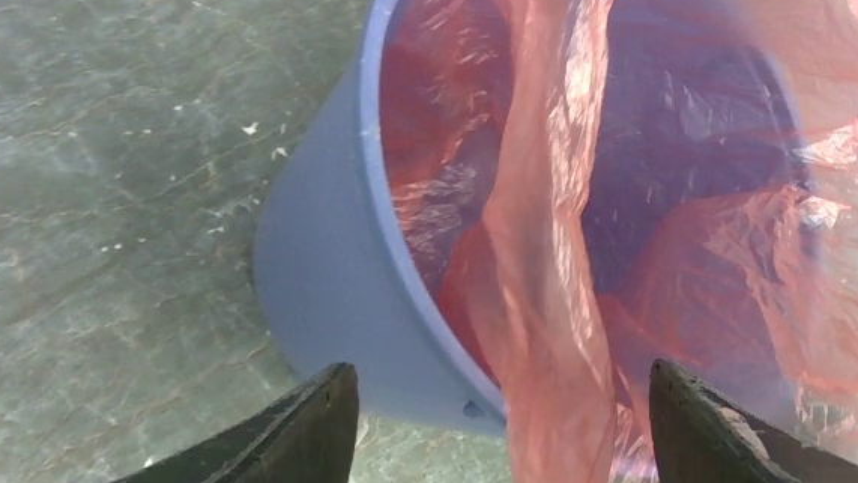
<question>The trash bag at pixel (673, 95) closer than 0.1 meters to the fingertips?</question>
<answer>nope</answer>
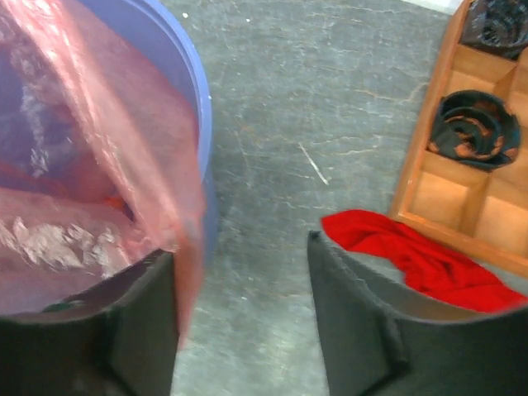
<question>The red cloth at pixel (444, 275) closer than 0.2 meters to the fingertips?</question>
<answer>nope</answer>
